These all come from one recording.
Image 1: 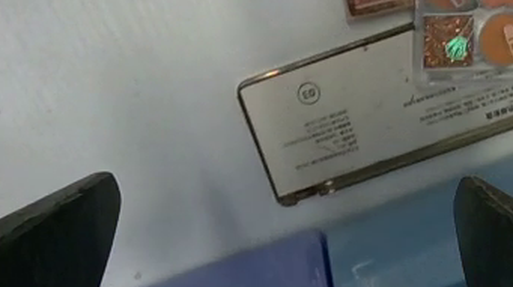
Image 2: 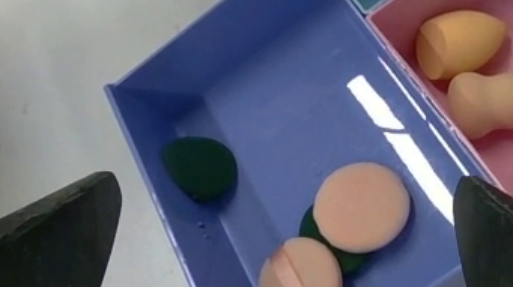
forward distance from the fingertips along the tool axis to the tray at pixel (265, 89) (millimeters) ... 210
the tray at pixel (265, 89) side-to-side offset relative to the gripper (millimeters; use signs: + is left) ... +26
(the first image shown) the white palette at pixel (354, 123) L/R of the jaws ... right
